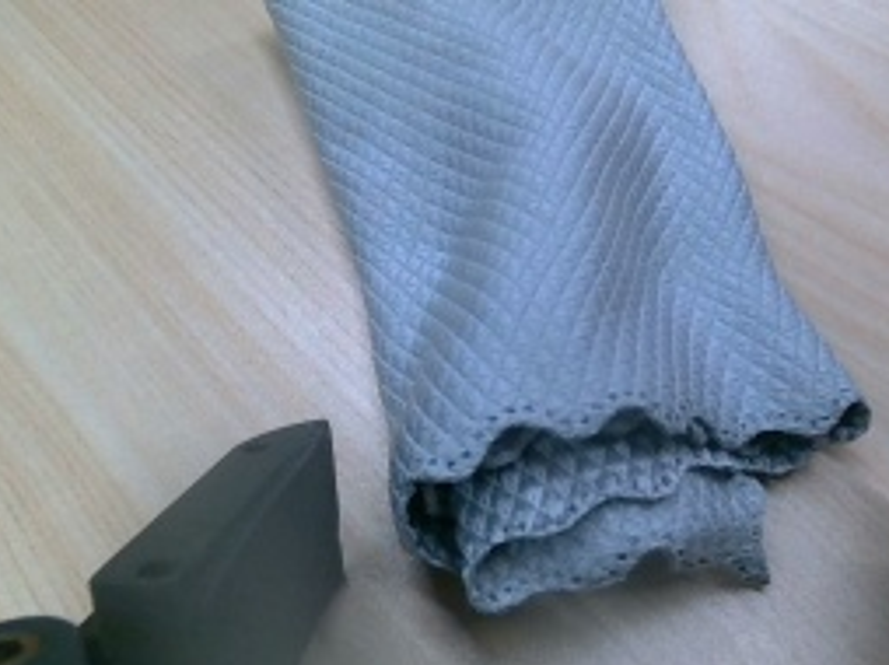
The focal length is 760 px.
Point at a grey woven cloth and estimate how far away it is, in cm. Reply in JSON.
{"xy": [614, 379], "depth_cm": 9.1}
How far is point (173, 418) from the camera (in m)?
0.12
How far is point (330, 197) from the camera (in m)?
0.14
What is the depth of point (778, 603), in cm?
10.3
